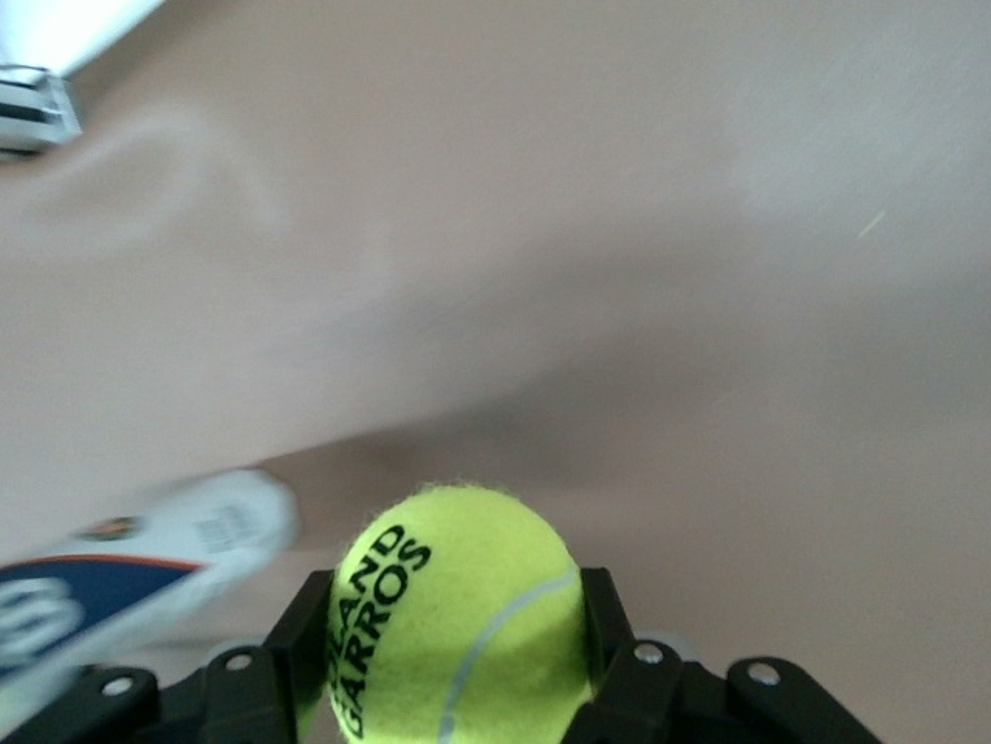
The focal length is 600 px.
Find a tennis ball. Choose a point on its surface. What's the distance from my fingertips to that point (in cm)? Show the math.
Where the fingertips would meet: at (459, 592), depth ≈ 16.4 cm
Tennis ball: at (459, 608), depth ≈ 11.9 cm
Forward = object depth - fingertip depth = 11.9 - 16.4 = -4.5 cm
Right of the fingertips ≈ 0.3 cm
Down from the fingertips ≈ -1.3 cm
Straight-line distance = √(forward² + right² + down²) = √((-4.5)² + 0.3² + (-1.3)²) = 4.7 cm
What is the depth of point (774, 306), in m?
0.303
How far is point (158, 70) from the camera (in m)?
0.390
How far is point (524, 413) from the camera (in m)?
0.363
